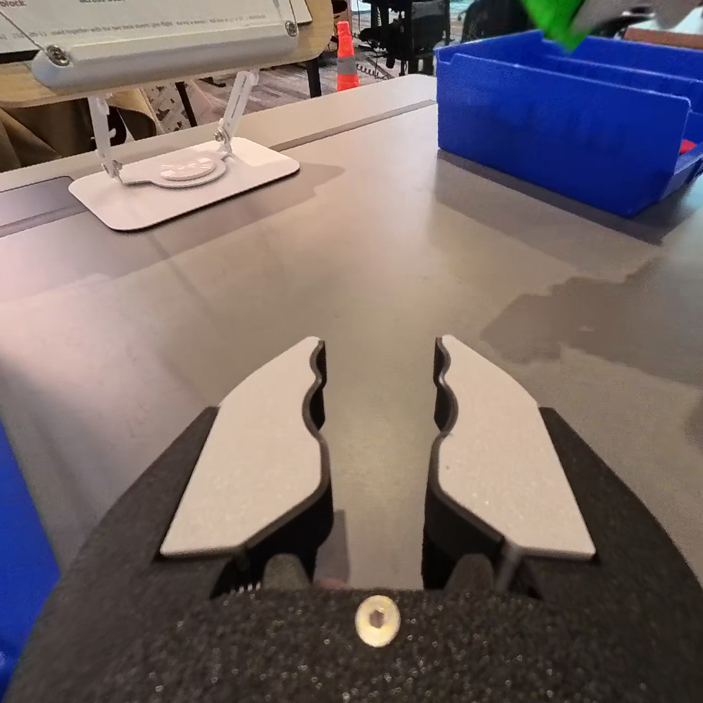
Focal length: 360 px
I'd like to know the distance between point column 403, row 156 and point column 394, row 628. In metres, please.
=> About 0.532 metres.
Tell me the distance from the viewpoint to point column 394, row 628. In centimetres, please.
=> Approximately 4.7 centimetres.
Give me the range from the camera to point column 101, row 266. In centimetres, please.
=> I'd estimate 34.3 centimetres.
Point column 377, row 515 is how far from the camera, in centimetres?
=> Approximately 17.4 centimetres.
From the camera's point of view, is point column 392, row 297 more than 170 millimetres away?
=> Yes
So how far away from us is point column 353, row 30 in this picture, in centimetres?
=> Approximately 454.0 centimetres.
